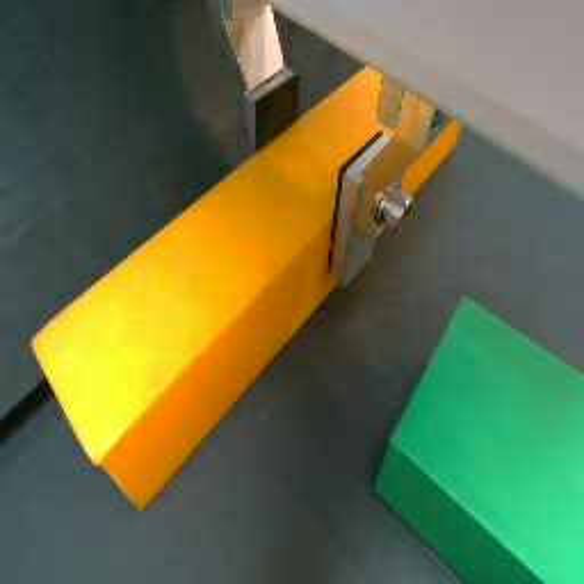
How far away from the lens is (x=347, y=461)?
11.7 centimetres

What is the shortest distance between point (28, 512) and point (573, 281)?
0.704ft

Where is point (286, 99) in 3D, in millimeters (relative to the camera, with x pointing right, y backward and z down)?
(0, -134, -55)

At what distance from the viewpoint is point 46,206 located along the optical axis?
12.9cm

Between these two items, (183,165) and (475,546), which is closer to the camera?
(475,546)

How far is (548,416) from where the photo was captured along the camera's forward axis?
91 mm

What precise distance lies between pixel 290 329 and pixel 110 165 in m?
0.087

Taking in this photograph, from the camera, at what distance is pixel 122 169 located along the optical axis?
5.64 inches

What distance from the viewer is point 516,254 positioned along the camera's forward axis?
0.516ft

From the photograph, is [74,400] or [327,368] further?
[327,368]

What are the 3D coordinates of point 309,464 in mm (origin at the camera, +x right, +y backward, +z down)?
(8, -118, 42)

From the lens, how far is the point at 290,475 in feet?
0.381

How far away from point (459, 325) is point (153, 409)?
0.088 metres

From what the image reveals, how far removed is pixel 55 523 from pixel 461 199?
19.4 cm

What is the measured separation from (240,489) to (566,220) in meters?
0.172

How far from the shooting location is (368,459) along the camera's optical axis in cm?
11.7

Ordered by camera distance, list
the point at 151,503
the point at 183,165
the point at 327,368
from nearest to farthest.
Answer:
the point at 151,503, the point at 327,368, the point at 183,165

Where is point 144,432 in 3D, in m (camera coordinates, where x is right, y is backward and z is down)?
(-0.036, -0.091, 0.027)

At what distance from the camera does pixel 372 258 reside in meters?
0.159

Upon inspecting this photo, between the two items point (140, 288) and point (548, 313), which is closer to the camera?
point (140, 288)

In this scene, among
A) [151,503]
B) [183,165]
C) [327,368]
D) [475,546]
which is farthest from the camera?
[183,165]

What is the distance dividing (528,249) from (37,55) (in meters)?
0.207

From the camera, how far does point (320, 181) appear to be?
12.8 centimetres
